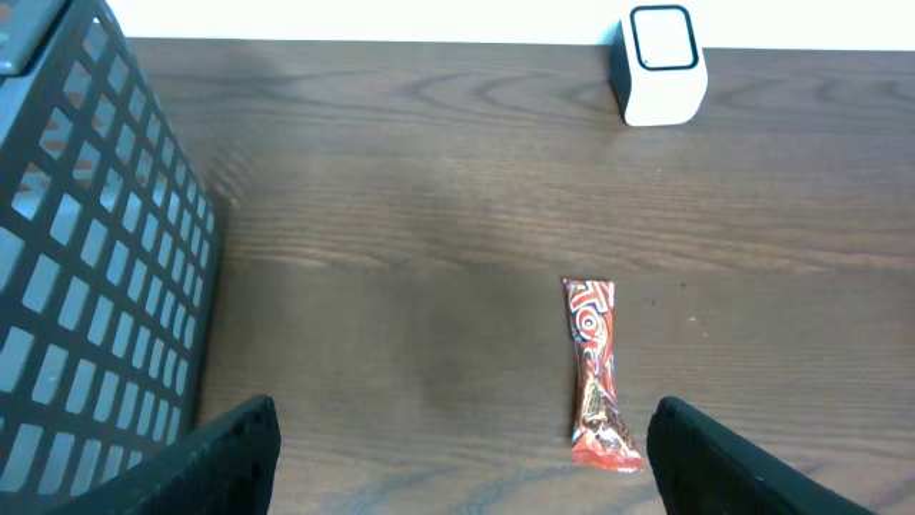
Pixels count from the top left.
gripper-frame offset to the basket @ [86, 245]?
Left: 0.204 m, down: 0.031 m, forward: 0.156 m
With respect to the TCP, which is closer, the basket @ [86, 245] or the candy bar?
The basket
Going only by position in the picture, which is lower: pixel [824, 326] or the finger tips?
The finger tips
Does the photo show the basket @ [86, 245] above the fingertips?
Yes
